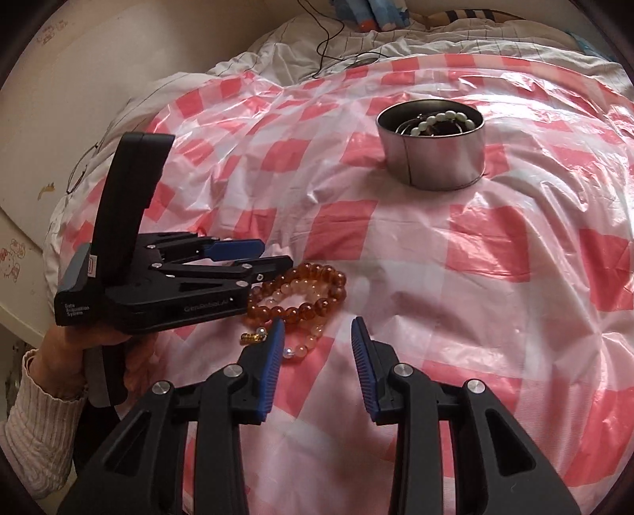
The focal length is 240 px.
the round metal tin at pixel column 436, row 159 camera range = 15.4 cm.
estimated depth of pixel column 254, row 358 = 8.9 cm.
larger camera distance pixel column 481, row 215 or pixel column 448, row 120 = Pixel column 448, row 120.
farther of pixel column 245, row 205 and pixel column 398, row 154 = Pixel column 245, row 205.
